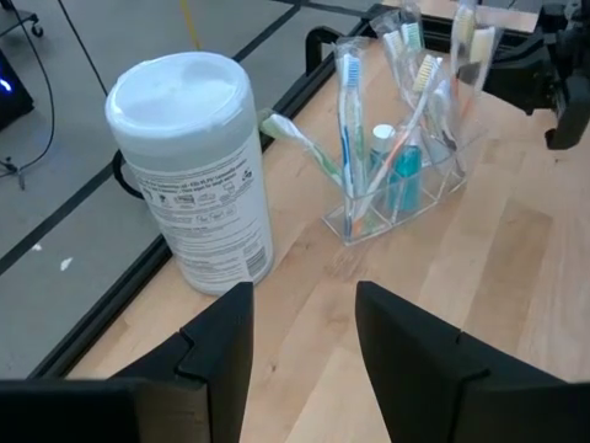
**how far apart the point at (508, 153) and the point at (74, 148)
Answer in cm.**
roughly 195.5 centimeters

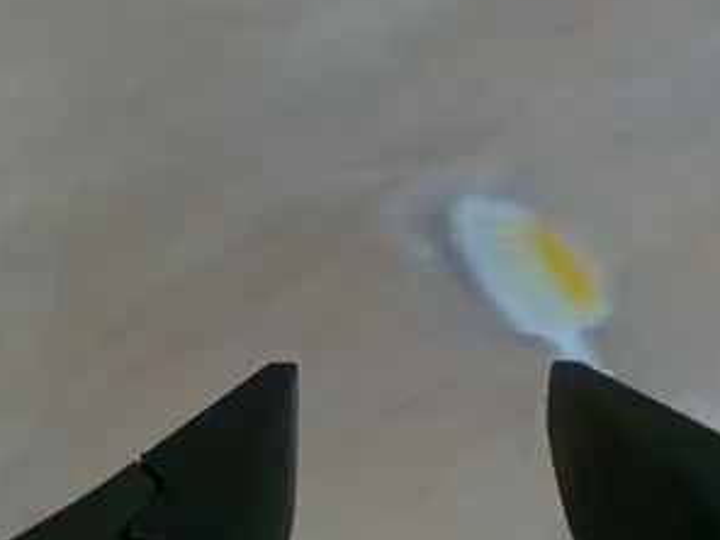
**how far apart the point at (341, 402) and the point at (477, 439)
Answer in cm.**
roughly 3.1 centimeters

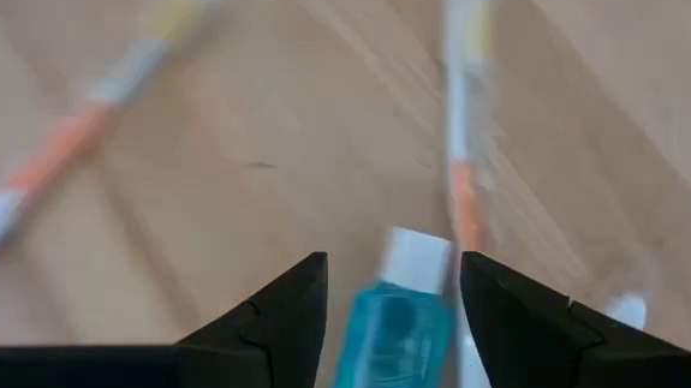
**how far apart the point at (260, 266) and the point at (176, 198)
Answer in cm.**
roughly 4.7 centimeters

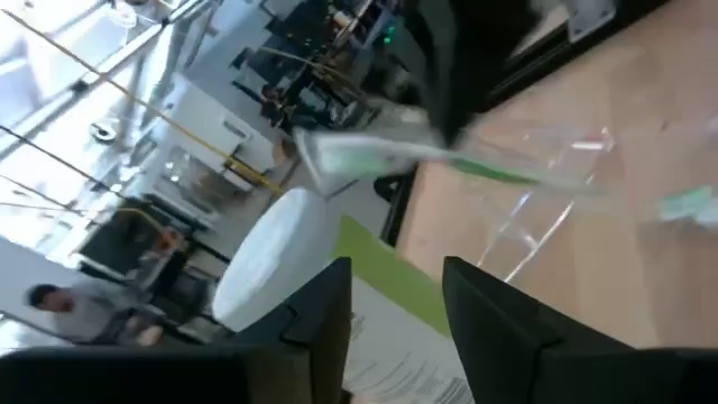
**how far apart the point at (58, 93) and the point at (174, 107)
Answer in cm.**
roughly 132.7 centimeters

